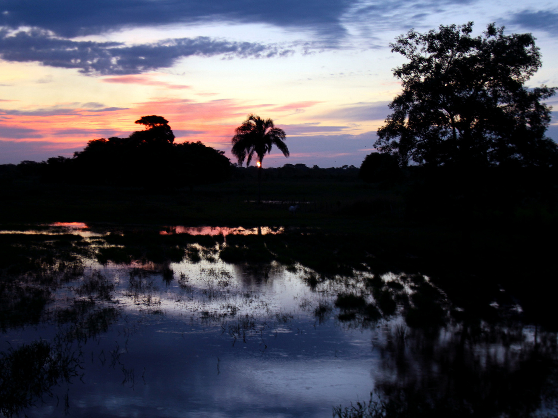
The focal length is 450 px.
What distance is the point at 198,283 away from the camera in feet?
43.9

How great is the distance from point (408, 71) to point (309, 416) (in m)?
15.7

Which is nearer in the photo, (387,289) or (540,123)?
(387,289)

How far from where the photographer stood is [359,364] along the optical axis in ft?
24.4

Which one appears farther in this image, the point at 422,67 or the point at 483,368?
the point at 422,67

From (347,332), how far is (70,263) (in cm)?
1092

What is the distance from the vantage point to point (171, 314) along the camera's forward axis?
10.0m

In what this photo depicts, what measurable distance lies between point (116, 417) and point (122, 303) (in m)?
5.45

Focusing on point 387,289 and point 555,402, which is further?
point 387,289

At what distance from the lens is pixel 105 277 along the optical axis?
45.0 feet

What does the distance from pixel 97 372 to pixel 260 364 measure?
2.53 meters

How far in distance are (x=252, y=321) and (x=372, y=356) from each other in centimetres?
292

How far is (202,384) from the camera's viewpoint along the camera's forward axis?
662cm

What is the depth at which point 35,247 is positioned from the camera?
1878cm

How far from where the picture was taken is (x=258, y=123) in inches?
1877

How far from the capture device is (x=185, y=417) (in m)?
5.67

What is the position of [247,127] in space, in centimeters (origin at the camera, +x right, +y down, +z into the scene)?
(-341, -864, 4781)

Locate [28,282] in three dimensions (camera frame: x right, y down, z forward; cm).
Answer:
(-700, 207, 1247)

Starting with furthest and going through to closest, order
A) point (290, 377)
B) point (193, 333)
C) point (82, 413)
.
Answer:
point (193, 333) → point (290, 377) → point (82, 413)

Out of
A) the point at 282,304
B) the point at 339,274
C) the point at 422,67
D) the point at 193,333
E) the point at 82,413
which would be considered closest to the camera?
the point at 82,413

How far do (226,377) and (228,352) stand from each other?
3.30 ft

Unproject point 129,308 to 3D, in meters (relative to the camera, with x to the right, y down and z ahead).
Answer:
(-3.47, 2.31, 10.39)

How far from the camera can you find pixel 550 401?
6182 mm
